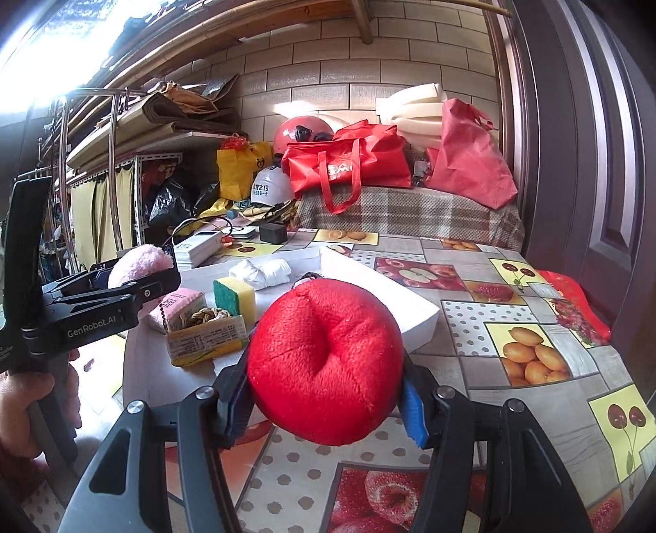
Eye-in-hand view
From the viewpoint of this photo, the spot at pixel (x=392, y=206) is 28 inches away.
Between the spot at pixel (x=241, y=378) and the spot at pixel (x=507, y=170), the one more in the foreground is the spot at pixel (x=241, y=378).
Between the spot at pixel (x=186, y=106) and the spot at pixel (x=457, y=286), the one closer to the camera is the spot at pixel (x=457, y=286).
